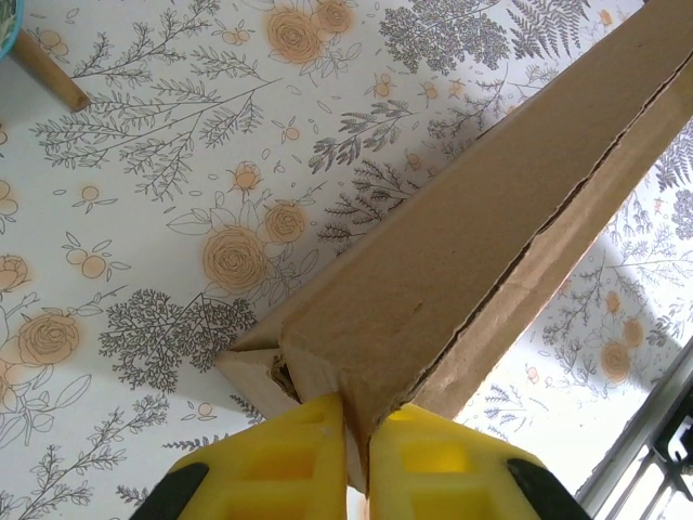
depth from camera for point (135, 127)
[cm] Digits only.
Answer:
25.5
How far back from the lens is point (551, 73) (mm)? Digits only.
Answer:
427
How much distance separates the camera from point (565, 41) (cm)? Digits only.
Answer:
44.5
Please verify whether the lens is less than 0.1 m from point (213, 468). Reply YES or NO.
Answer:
YES
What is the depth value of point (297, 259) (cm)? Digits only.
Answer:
28.3
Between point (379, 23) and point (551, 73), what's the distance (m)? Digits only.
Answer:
0.199
